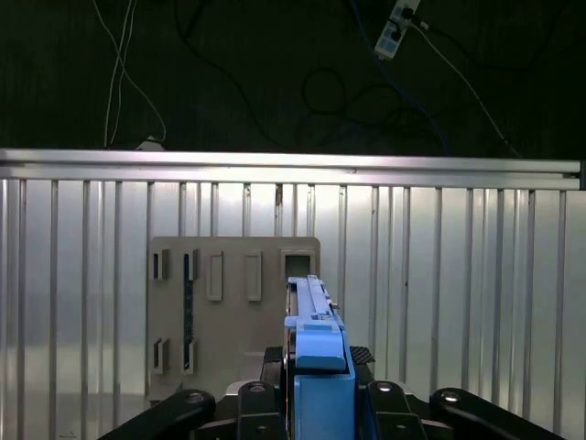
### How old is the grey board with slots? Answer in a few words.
Can't tell from the photo

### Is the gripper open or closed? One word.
Closed

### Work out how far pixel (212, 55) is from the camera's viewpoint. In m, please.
~1.26 m

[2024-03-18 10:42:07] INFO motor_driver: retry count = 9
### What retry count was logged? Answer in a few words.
9 retries

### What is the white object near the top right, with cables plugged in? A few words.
A power strip

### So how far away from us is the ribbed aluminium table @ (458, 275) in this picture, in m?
~0.45 m

